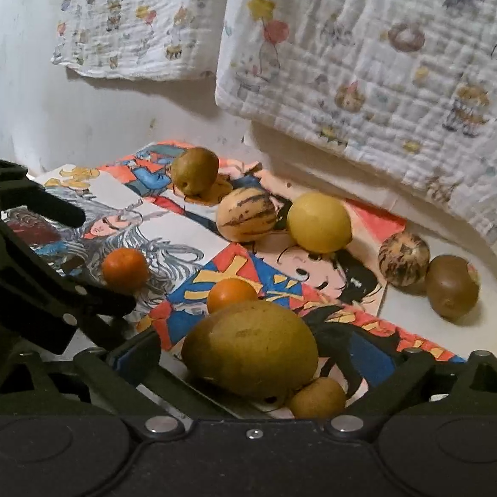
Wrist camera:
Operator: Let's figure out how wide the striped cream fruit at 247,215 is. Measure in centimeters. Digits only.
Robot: 5.2
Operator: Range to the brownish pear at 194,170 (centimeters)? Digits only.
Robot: 32.4
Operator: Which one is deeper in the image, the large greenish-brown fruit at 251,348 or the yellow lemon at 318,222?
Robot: yellow lemon
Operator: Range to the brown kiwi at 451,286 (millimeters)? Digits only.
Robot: 235
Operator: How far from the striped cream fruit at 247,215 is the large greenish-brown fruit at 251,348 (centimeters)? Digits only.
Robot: 14.1
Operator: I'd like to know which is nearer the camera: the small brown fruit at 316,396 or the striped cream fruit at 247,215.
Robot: small brown fruit
